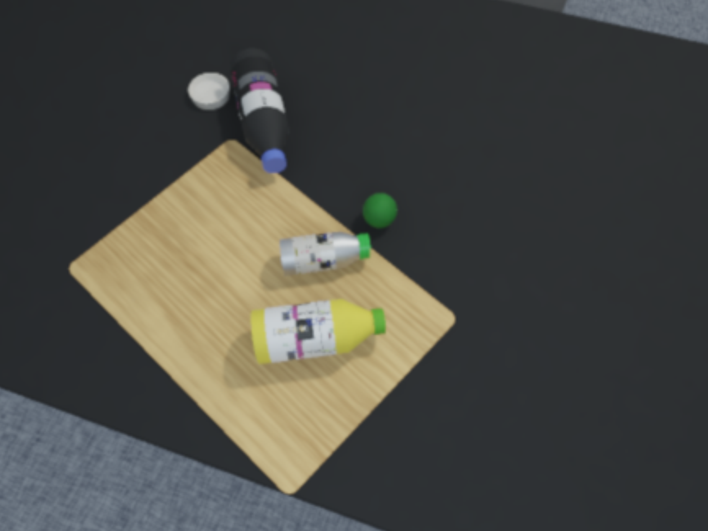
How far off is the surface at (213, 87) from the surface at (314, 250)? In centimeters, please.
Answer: 34
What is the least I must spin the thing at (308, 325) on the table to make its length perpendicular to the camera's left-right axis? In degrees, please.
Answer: 81
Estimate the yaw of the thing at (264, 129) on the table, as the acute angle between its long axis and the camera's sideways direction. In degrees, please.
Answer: 76
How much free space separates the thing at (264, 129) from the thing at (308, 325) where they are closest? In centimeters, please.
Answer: 20
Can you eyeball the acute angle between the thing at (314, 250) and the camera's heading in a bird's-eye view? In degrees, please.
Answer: 81
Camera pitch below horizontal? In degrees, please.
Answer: 61
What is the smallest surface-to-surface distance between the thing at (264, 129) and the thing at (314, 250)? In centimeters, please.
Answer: 11
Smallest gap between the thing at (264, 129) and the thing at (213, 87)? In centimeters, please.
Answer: 1
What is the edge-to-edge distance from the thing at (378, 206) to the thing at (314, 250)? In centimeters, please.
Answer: 2
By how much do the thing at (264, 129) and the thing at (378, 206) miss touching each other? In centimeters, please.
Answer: 12
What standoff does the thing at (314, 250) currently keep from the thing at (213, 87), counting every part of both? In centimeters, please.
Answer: 26
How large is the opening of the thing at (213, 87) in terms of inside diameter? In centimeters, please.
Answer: 5
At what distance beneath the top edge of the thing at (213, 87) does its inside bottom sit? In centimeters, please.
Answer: 1
